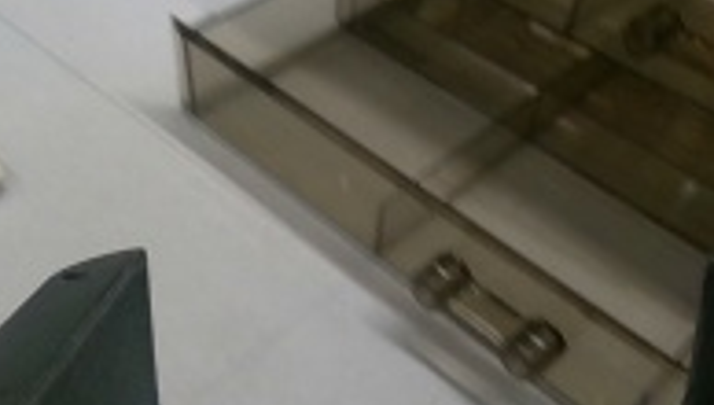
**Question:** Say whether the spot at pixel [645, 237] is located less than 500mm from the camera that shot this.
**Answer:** Yes.

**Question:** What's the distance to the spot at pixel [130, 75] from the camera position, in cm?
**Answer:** That's 24.4cm.

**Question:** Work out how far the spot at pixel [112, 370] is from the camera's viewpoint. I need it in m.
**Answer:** Looks like 0.085m.

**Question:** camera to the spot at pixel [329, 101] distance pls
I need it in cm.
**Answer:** Around 24.0cm.

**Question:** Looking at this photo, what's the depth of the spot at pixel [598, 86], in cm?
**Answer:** About 21.2cm from the camera.

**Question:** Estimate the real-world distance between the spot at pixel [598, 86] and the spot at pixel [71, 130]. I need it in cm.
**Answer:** 14.4cm or so.

